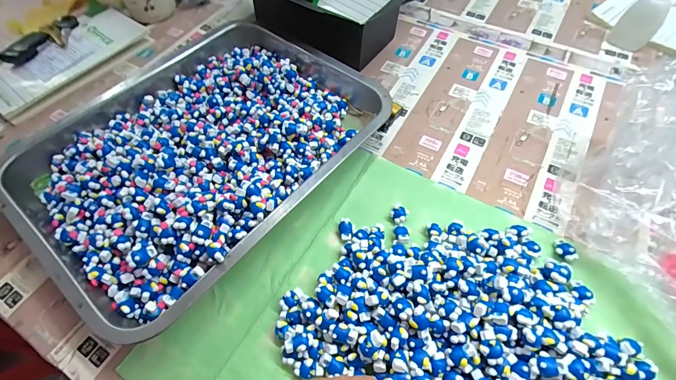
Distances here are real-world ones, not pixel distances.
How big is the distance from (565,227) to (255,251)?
0.297m

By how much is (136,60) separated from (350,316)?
0.417 meters

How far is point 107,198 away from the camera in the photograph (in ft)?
0.950

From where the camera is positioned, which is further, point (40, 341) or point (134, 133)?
point (134, 133)

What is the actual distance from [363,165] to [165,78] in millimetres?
264

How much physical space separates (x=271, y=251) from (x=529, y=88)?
379 mm

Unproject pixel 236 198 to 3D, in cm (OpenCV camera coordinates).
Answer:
(-9.0, 0.7, 29.3)

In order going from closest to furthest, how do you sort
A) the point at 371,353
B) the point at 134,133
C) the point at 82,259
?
the point at 371,353 → the point at 82,259 → the point at 134,133

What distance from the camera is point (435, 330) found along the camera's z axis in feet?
0.833

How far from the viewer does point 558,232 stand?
0.334 metres

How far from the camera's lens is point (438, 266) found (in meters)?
0.277

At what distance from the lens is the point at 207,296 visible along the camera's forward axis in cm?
28.9

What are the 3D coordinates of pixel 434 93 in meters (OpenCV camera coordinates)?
(0.121, -0.122, 0.441)

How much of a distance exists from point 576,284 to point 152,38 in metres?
0.557

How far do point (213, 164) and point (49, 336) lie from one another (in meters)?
0.204

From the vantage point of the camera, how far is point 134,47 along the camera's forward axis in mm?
436

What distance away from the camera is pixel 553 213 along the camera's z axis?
1.137 feet

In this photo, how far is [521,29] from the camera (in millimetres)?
517

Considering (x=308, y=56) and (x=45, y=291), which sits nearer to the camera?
(x=45, y=291)

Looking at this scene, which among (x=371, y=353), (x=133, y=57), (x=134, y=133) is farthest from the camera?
(x=133, y=57)

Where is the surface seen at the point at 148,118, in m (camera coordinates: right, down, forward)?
(-0.206, -0.077, 0.358)

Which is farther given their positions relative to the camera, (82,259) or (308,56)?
(308,56)

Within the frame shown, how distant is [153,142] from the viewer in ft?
1.087
